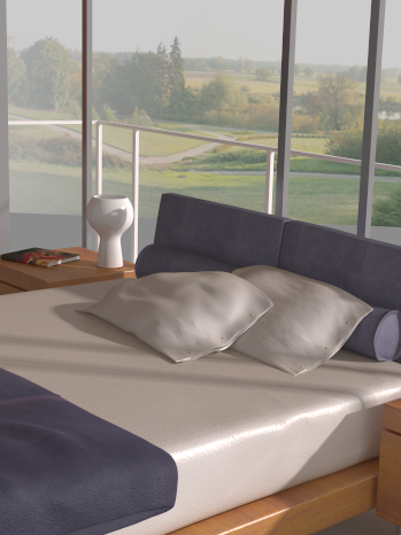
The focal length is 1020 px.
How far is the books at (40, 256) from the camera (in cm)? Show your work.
Opposite edges: (7, 253), (75, 261)
Physical size ≈ 33.6 cm
Size in the image = √((75 - 7)² + (261 - 253)²) = 68 px
Distance from the camera = focal length · physical size / size in the image = 1020 · 33.6 / 68 = 504.0 cm
